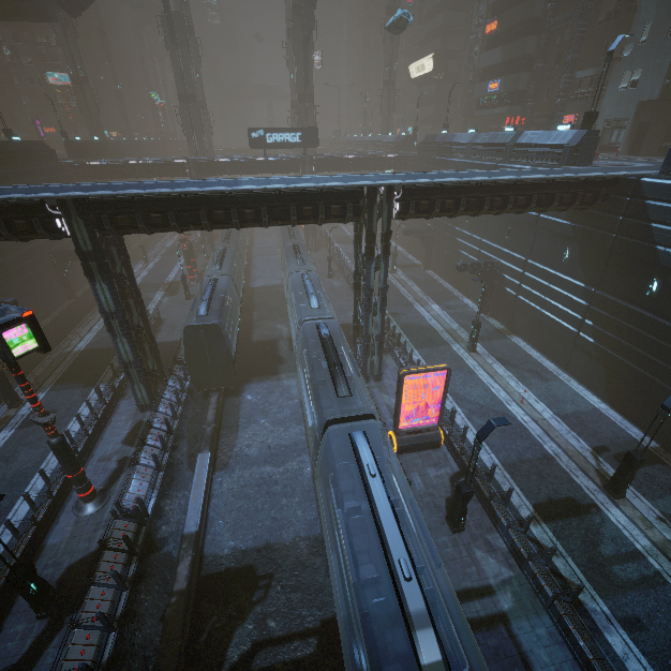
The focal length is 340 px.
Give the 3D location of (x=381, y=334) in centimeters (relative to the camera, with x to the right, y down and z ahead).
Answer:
(274, -4, 2066)

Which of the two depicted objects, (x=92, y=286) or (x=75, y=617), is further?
(x=92, y=286)

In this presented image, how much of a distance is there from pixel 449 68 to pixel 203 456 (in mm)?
68776

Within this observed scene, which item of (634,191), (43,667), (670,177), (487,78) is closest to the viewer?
(43,667)

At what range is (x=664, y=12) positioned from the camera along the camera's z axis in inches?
1021

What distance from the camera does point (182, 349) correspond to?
2486cm

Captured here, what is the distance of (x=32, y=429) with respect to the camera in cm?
1914

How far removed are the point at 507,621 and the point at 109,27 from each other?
119617 mm

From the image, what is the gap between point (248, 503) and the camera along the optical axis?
1628 cm

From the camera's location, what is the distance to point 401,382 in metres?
15.3

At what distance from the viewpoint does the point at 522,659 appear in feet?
34.5

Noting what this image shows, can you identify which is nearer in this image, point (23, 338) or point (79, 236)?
point (23, 338)

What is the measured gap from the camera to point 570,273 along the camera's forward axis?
21.9m

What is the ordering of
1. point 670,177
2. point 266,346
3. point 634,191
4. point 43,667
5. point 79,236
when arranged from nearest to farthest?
1. point 43,667
2. point 79,236
3. point 670,177
4. point 634,191
5. point 266,346

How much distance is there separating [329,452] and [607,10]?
46.3 metres

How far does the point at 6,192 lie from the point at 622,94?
43.8m

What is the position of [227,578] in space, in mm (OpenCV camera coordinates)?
(-4240, 9551, 13520)

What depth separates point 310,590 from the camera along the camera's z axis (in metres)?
13.1

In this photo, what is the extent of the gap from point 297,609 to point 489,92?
53102 millimetres

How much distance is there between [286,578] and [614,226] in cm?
2353

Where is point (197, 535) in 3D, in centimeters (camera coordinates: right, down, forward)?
(-573, 831, 1428)

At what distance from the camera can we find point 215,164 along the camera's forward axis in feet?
132

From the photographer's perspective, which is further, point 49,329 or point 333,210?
point 49,329
